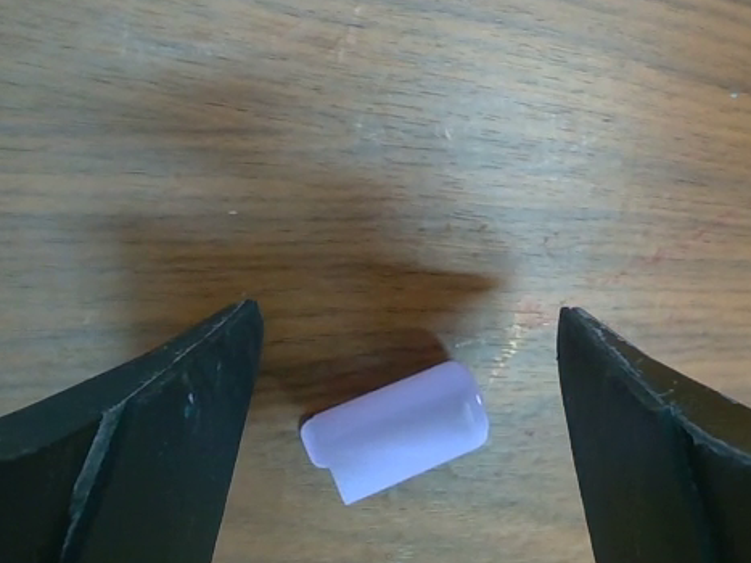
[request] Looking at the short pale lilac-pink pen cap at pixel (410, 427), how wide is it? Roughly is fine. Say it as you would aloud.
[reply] one inch
